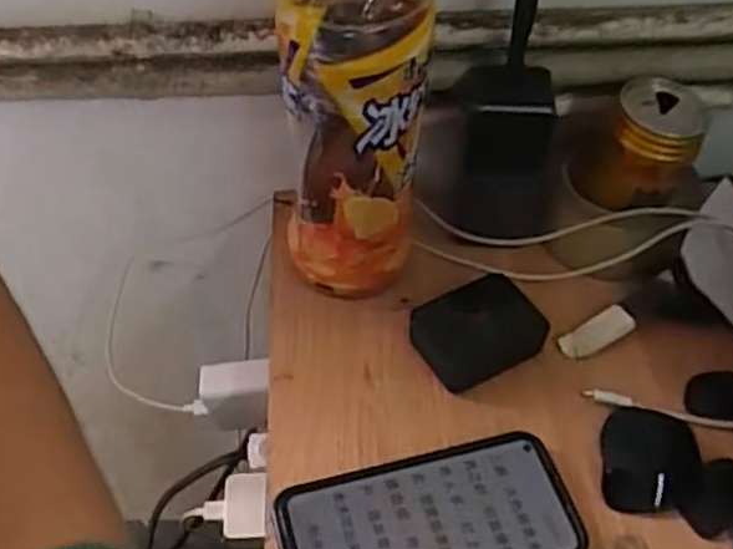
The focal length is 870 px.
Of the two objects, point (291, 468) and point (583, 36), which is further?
point (583, 36)

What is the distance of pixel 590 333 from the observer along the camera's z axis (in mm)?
592

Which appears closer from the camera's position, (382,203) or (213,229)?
(382,203)

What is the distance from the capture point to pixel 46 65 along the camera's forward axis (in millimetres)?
559

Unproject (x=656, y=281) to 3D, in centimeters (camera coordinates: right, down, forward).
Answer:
(19.4, 0.4, 60.1)

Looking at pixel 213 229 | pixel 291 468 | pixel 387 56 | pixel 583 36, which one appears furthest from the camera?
pixel 213 229

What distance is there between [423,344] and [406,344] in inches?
0.68

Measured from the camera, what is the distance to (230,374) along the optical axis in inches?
24.45

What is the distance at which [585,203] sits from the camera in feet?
2.00

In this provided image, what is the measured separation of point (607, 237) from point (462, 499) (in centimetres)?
21.2

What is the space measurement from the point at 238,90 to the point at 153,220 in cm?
15.2

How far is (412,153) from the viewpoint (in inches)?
21.16

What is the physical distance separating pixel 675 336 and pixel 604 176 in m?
0.12

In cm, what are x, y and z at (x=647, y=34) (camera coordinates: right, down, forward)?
(18.6, -16.0, 58.4)

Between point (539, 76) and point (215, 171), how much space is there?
0.795 ft

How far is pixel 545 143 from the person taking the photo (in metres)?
0.58

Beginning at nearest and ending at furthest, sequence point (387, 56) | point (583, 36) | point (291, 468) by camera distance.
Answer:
point (387, 56) < point (291, 468) < point (583, 36)

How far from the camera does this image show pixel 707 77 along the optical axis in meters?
0.62

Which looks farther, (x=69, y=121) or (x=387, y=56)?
(x=69, y=121)

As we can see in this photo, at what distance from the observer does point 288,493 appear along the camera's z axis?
506mm

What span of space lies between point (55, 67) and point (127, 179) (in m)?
0.11

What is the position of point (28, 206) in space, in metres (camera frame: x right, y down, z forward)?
(-0.262, -0.053, 0.652)

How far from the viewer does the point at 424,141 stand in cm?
64.5
